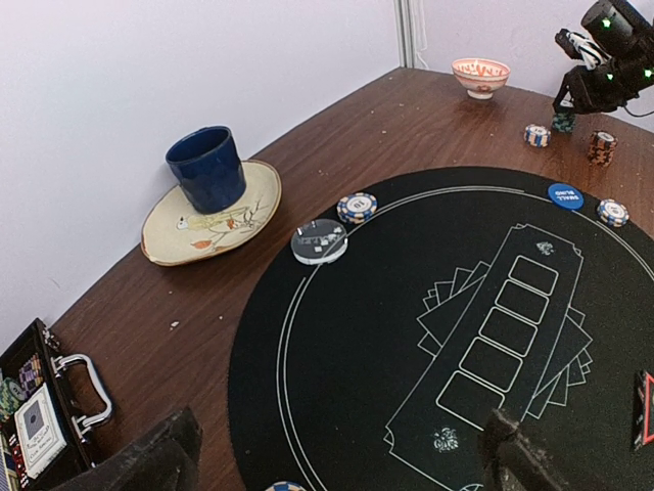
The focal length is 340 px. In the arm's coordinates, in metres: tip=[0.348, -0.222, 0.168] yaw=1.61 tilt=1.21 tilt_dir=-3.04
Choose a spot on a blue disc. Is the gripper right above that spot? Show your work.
Blue disc: at (564, 194)
Where the gripper would land: (377, 487)
Offset right in the picture ≈ 0.256 m
Offset up in the picture ≈ 0.278 m
Picture right, in the arm's axes = (cos(yaw), sin(yaw)) = (cos(1.61), sin(1.61)) = (-0.039, 0.999)
Picture up, in the arm's axes = (-sin(yaw), cos(yaw)) = (-0.999, -0.039)
Move = offset right × picture right + offset up × picture up = 0.256 × (-0.039, 0.999) + 0.278 × (-0.999, -0.039) = (-0.288, 0.245) m
Goal = tip + move = (0.348, -0.222) + (-0.288, 0.245) = (0.060, 0.023) m
Distance to move = √((-0.288)² + 0.245²) = 0.378 m
Lined up (within 0.02 m)? 0.378 ≥ 0.02, so no
